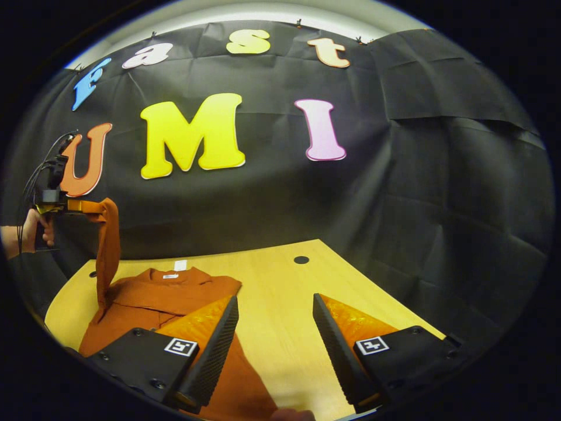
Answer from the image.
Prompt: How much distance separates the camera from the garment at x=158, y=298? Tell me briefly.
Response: Approximately 37.9 centimeters.

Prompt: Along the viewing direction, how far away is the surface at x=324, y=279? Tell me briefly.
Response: About 51.5 centimeters.

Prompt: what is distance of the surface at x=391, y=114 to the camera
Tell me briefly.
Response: I'd estimate 71.3 centimeters.

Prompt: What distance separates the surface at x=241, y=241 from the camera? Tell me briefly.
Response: Roughly 71.2 centimeters from the viewpoint.

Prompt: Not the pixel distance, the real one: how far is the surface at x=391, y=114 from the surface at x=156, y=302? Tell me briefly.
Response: Straight line: 127.7 centimeters.

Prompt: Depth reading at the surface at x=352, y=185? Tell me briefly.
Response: It's 77.6 centimeters away.

